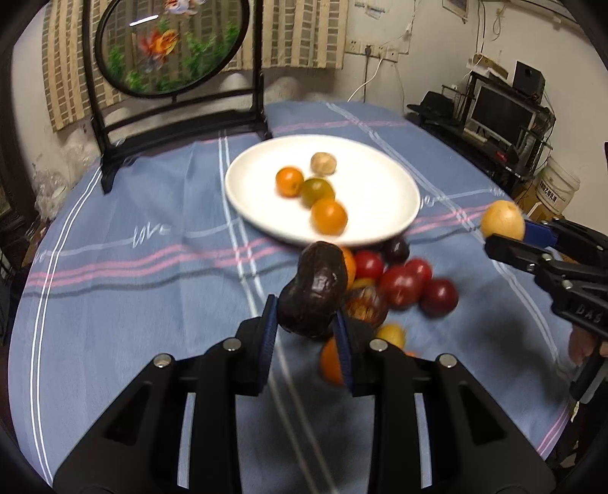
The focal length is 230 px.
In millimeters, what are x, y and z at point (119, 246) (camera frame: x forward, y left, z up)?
(227, 232, -6)

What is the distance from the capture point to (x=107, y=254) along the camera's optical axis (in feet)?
0.706

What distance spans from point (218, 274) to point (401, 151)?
1.322 feet

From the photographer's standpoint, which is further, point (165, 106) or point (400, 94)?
point (400, 94)

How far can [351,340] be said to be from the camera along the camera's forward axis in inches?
3.19

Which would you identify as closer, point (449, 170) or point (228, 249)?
point (228, 249)

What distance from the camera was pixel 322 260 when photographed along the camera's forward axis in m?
0.102

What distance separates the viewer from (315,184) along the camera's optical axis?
10.24 inches

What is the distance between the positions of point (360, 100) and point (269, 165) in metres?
1.027

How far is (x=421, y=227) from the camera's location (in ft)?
0.898

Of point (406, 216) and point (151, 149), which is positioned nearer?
point (406, 216)

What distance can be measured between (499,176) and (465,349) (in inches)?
38.89

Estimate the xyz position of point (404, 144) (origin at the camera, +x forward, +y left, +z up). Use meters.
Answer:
(0.436, -0.217, 0.208)

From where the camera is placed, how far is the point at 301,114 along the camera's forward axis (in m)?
0.517

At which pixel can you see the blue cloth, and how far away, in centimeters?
(133, 304), 18.0 centimeters

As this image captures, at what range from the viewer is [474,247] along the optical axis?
253mm

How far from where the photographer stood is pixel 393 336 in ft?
0.527

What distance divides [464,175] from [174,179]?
532 mm
